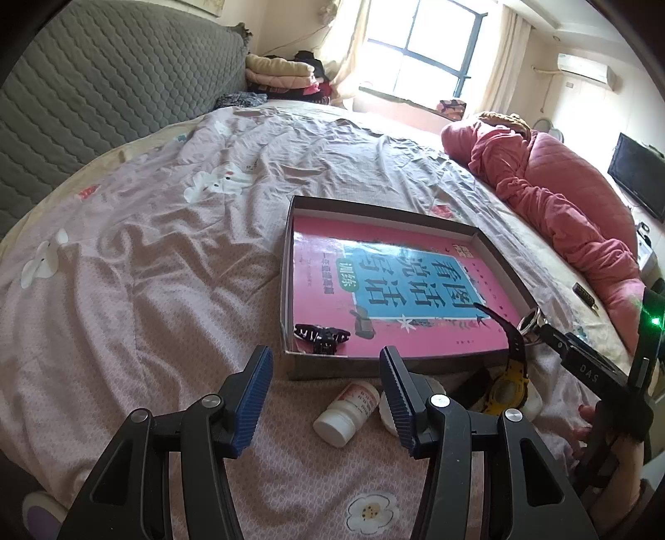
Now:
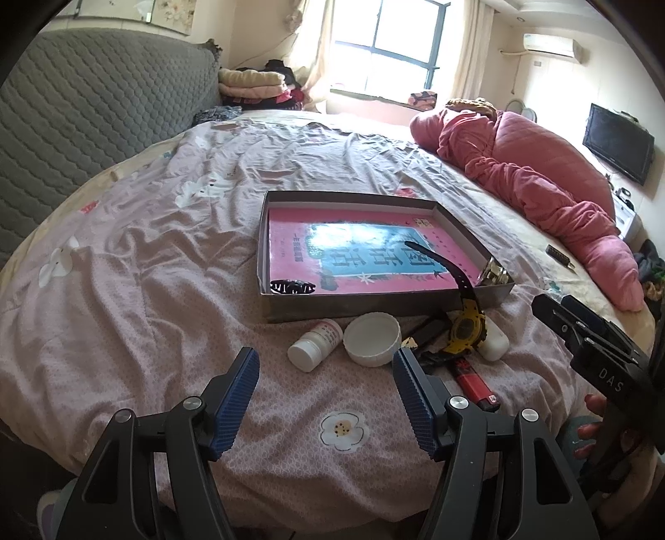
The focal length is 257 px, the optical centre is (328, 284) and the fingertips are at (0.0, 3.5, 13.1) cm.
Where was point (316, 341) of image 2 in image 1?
[350, 413]
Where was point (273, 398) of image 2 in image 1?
[294, 480]
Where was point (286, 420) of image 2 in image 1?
[311, 510]
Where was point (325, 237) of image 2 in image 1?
[359, 262]
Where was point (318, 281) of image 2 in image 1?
[352, 325]
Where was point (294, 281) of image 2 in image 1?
[325, 328]
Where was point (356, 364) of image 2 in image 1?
[391, 436]
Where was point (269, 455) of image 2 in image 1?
out of view
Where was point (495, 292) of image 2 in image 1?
[535, 346]
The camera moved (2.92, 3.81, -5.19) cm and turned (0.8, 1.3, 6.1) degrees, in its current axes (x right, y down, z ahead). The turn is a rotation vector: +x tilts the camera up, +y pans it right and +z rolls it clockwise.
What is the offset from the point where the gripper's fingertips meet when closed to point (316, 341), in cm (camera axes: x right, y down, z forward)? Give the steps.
In image 1: (350, 413)
Lens distortion: too large to triangulate
Estimated depth ≈ 20.0 cm
Right of the camera = (x - centre x) * depth / focal length = (316 - 328) * 20.0 / 257 = -0.9 cm
Down from the camera = (y - centre y) * depth / focal length = (341 - 284) * 20.0 / 257 = 4.4 cm
Offset = (right, down, depth) - fingertips = (-0.9, 4.4, 20.0) - (0.0, 3.5, 13.1) = (-0.9, 0.9, 6.9) cm
Between the fingers? no
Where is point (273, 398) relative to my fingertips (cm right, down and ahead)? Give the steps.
In image 1: (294, 480)
Lens distortion: too large to triangulate
Estimated depth ≈ 17.1 cm
Right of the camera ≈ -4.0 cm
Down from the camera ≈ 8.2 cm
Offset = (right, down, depth) - fingertips = (-4.0, 8.2, 17.1) - (0.0, 3.5, 13.1) = (-4.0, 4.7, 4.0) cm
Between the fingers? no
